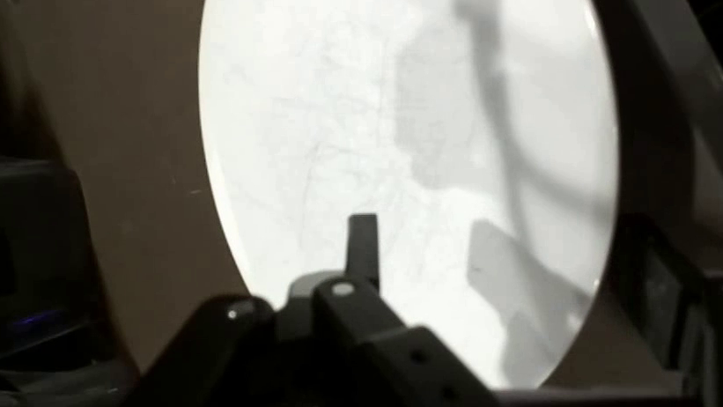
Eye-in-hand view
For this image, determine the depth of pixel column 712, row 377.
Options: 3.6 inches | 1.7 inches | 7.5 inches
3.6 inches
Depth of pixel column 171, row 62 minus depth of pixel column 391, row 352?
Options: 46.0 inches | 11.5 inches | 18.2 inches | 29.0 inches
11.5 inches
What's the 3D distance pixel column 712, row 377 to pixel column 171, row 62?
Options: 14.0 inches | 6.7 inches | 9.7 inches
14.0 inches
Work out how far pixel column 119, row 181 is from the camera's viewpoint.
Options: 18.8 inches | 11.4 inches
18.8 inches
